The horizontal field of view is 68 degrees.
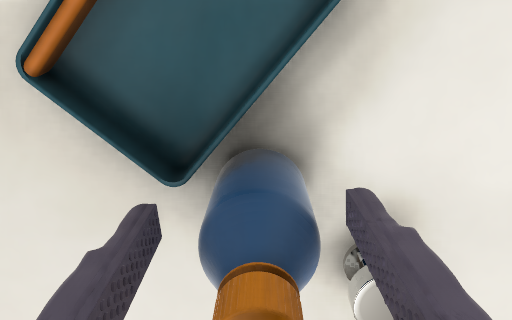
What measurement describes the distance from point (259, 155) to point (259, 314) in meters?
0.10

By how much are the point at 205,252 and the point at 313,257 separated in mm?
42

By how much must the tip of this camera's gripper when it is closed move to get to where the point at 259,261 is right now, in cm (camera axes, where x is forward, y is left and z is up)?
(-3.7, -0.3, -1.1)

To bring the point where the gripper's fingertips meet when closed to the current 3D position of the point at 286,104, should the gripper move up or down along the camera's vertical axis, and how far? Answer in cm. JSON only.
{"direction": "up", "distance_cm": 5.4}

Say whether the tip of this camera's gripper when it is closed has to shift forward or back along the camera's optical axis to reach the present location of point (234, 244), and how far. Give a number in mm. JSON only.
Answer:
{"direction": "back", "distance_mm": 30}

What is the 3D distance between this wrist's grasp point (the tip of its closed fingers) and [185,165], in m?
0.07

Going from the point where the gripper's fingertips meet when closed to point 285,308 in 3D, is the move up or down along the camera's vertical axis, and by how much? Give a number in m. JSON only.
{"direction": "down", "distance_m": 0.019}

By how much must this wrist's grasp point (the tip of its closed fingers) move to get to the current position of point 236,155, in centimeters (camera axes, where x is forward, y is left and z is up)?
(4.5, 0.9, 2.6)

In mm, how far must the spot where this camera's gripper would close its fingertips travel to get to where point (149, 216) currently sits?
43

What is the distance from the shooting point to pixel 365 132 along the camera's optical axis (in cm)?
21.2

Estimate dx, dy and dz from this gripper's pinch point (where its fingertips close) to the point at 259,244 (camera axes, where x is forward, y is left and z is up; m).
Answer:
(-0.032, -0.003, -0.006)

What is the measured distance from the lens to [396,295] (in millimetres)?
104

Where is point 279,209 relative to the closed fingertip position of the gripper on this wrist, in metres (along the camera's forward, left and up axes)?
(-0.020, -0.011, 0.004)

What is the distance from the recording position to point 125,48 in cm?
19.8

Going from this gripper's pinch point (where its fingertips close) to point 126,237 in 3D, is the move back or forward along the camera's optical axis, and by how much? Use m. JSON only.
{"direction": "back", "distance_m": 0.031}

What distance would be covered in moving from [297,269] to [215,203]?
44mm

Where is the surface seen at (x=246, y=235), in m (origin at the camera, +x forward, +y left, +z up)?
(0.138, 0.003, -0.027)

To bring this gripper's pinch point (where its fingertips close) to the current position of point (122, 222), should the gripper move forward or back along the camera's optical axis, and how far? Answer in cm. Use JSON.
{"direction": "back", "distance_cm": 1.8}

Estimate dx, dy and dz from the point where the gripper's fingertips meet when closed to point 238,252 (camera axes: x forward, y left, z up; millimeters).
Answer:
(-33, 4, -9)

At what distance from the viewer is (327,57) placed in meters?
0.20
